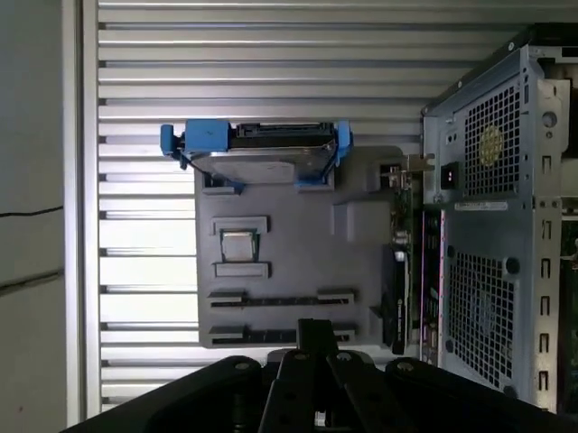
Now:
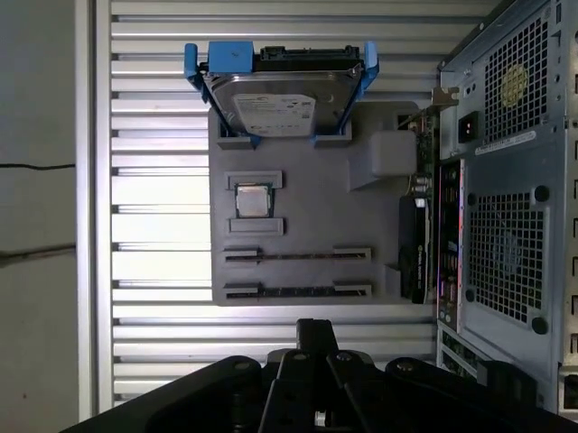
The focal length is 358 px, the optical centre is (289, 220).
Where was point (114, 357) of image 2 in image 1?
[102, 398]
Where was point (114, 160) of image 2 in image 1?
[101, 203]
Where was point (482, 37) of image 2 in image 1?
[462, 93]
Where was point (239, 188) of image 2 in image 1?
[225, 234]
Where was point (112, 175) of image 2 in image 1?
[100, 219]
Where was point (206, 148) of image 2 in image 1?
[193, 193]
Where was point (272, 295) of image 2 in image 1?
[257, 341]
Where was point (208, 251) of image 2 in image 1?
[194, 293]
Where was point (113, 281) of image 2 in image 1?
[101, 323]
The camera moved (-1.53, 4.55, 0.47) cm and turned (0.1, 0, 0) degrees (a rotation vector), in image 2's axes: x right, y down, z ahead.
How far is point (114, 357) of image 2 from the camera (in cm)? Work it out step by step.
Same point in image 1: (102, 398)
Lens distortion: small
With the camera's turn undone = (102, 398) rotated by (-0.1, 0, 0) degrees = (102, 399)
Disparity in y = 399 - 357 = 42 px
Pixels from centre = 399 - 220 = 179 px
Depth = (focal length × move down - pixels from centre × move ahead) / disparity = (358 × 4.55 - 179 × 0.47) / 42 = (1628.9 - 84.13) / 42 = 1544.77 / 42 = 36.8 cm
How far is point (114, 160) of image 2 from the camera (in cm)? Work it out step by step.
Same point in image 1: (101, 203)
Lens distortion: small
With the camera's turn undone = (101, 203) rotated by (-0.1, 0, 0) degrees = (101, 204)
Disparity in y = 204 - 160 = 44 px
Pixels from centre = 204 - 220 = -16 px
Depth = (focal length × move down - pixels from centre × move ahead) / disparity = (358 × 4.55 - (-16) × 0.47) / 44 = (1628.9 - (-7.52)) / 44 = 1636.42 / 44 = 37.2 cm
